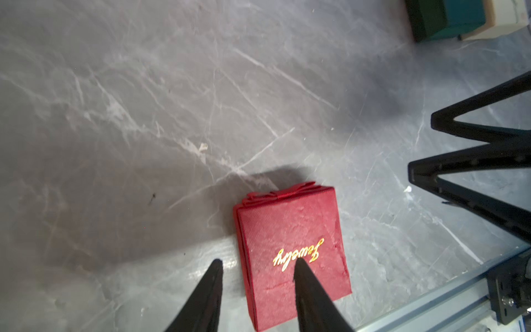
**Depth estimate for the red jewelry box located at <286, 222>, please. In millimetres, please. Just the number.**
143

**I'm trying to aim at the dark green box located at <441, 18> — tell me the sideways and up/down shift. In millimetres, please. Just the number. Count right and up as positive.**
213, 130

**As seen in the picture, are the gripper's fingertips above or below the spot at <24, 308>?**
above

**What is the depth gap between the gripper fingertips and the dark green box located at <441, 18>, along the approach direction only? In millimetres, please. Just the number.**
202

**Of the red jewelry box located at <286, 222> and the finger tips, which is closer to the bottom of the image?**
the finger tips

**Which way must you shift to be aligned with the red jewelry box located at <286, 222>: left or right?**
right

